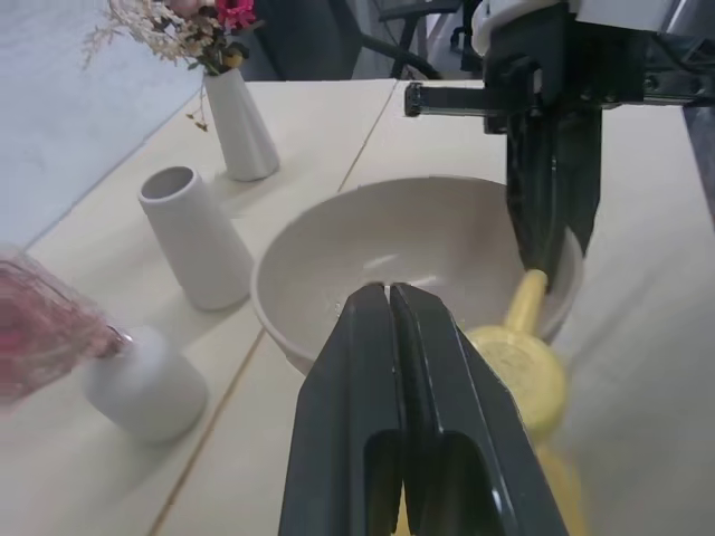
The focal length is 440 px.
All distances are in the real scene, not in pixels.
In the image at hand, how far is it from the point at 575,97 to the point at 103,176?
704 mm

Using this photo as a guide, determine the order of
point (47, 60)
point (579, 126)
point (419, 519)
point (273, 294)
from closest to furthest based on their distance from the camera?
point (419, 519) → point (579, 126) → point (273, 294) → point (47, 60)

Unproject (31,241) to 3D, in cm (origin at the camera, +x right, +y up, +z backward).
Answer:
(-43.0, 3.7, -57.7)

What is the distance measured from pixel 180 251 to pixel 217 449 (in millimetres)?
173

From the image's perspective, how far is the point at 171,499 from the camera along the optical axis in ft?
1.039

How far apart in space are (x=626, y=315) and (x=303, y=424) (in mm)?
373

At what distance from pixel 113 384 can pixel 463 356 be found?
0.296 m

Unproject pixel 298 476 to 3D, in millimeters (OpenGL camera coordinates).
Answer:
(-7, -26, -56)

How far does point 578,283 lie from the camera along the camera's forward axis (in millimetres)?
160

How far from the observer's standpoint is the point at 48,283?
8.72 inches

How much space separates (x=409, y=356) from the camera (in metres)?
0.069

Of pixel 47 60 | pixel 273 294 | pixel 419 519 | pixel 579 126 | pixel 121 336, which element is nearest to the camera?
pixel 419 519

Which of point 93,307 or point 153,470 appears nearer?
point 93,307

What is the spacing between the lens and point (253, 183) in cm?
59.9

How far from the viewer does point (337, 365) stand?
0.219 ft

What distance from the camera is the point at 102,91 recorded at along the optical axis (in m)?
0.658

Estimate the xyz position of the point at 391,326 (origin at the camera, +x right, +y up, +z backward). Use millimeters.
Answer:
(6, -9, -73)

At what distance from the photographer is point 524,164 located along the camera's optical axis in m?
0.173

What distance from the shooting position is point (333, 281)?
24.0cm

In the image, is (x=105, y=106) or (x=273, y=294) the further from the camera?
(x=105, y=106)

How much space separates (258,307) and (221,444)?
0.656 ft

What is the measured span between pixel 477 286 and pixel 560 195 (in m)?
0.068

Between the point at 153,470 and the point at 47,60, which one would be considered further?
the point at 47,60
